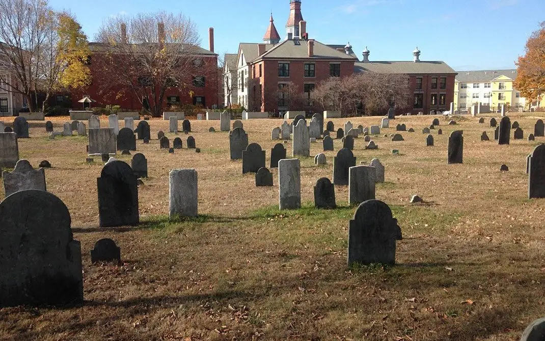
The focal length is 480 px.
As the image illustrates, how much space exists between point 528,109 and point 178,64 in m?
52.2

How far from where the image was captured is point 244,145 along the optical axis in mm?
18344

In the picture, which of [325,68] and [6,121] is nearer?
[6,121]

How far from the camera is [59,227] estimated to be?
16.8 feet

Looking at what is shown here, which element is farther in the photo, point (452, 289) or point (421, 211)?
point (421, 211)

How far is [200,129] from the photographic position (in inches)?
1318

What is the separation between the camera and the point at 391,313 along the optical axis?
496cm

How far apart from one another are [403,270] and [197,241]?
3233 mm

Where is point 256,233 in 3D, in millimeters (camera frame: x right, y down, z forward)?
(-271, 1060, 8109)

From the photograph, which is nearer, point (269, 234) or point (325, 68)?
point (269, 234)

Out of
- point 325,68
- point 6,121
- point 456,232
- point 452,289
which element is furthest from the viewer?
point 325,68

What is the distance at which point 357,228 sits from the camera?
6227 mm

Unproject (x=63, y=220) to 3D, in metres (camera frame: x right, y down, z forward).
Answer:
(-2.23, 0.54, 5.14)

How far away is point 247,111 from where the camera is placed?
59.3 m

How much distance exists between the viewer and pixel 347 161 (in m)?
12.1

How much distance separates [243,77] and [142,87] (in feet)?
67.4

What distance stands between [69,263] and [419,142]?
22.1 meters

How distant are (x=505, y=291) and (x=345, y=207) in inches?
175

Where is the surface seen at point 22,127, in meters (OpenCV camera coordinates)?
(-14.33, -2.48, 27.50)

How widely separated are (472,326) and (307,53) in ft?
190

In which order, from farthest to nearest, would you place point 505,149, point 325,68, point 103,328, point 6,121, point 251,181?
point 325,68 > point 6,121 > point 505,149 > point 251,181 > point 103,328

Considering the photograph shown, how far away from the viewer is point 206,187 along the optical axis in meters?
12.9

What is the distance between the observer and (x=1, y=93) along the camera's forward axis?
50.1m
